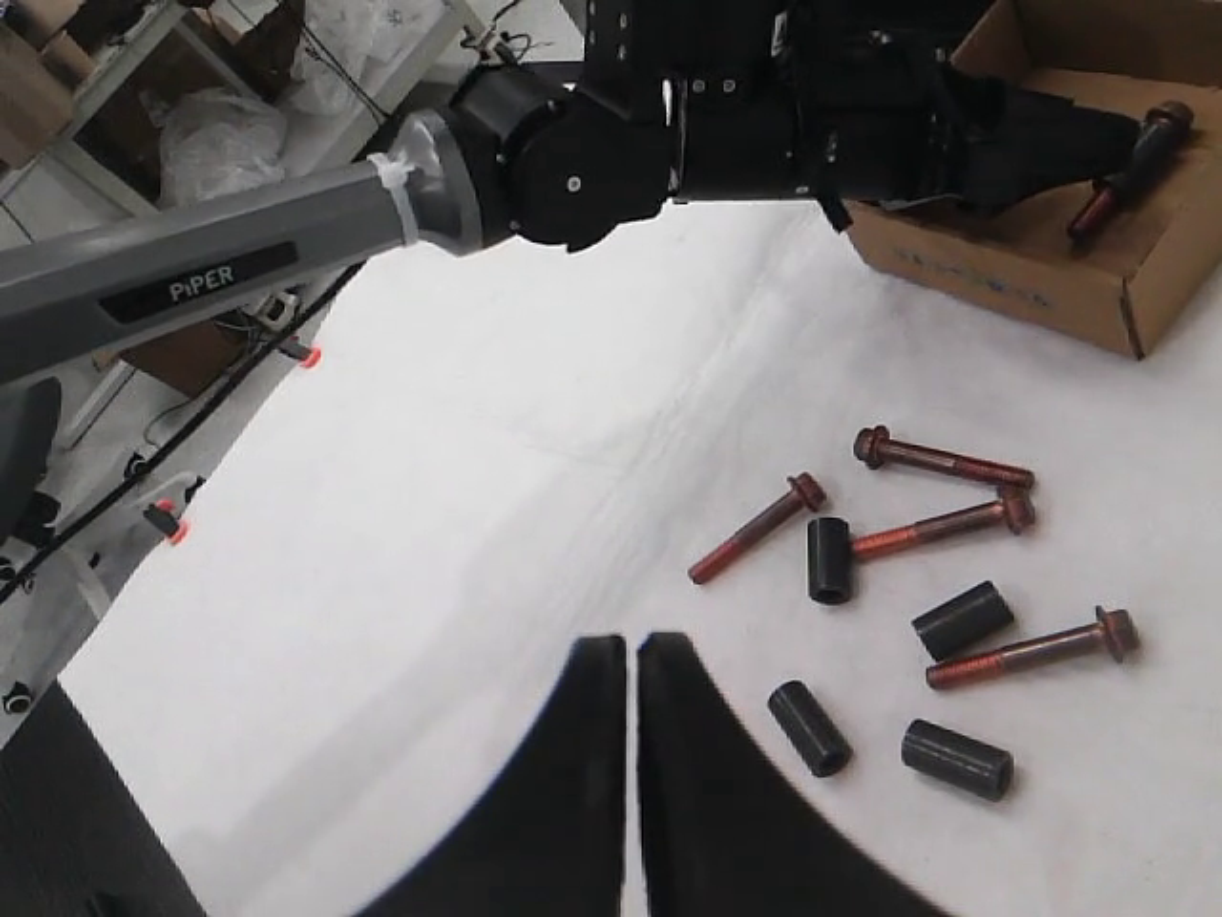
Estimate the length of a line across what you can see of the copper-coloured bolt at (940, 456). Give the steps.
Actual span ≈ 6.8 cm
Opposite edges: (854, 444), (1024, 468)
Apparent span = sqrt((1024 - 854)^2 + (468 - 444)^2) = 172 px
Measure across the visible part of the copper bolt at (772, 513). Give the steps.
Actual span ≈ 7.1 cm
Opposite edges: (690, 568), (818, 484)
Apparent span = sqrt((818 - 690)^2 + (568 - 484)^2) = 153 px
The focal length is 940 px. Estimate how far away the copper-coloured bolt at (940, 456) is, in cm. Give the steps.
Distance from the camera = focal length * actual span / apparent span = 940 * 6.8 / 172 = 37.2 cm
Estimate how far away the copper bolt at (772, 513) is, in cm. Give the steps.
Distance from the camera = focal length * actual span / apparent span = 940 * 7.1 / 153 = 43.6 cm
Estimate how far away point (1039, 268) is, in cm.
36.8
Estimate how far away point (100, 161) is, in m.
2.36
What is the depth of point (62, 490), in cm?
270.7
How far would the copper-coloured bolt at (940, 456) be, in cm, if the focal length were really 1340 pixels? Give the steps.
Distance from the camera = focal length * actual span / apparent span = 1340 * 6.8 / 172 = 53.0 cm
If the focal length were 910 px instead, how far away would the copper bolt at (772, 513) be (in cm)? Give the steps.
Distance from the camera = focal length * actual span / apparent span = 910 * 7.1 / 153 = 42.2 cm
